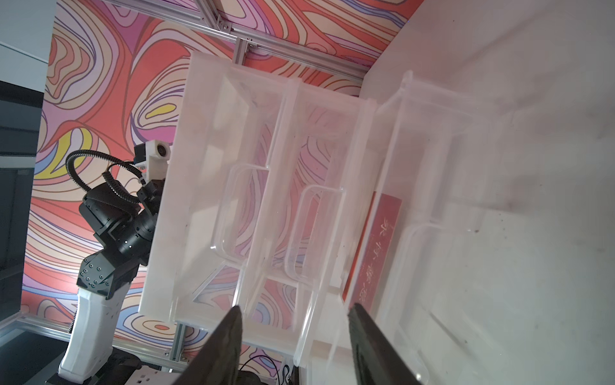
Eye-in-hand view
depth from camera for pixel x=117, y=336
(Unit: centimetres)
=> 71.1
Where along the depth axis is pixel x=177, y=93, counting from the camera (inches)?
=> 25.8
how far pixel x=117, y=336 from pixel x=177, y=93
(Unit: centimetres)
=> 79.3
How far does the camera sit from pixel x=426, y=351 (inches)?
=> 6.7
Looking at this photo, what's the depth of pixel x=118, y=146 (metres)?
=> 0.656
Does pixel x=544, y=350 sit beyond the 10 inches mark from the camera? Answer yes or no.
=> No.
